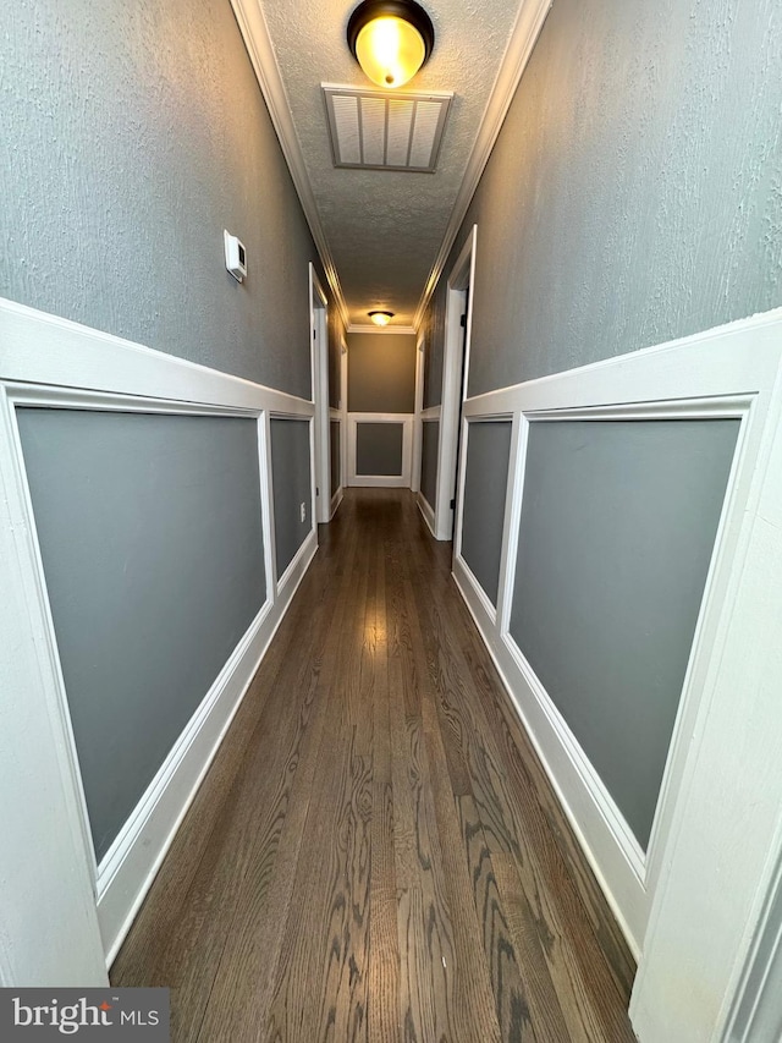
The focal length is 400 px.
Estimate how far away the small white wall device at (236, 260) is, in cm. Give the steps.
Edge pixels: (233, 235), (237, 281)
True size ≈ 14.3 cm
Apparent size = √((237 − 233)² + (281 − 235)²) = 46 px
Depth = focal length × true size ÷ apparent size = 400 × 14.3 ÷ 46 = 124.3 cm
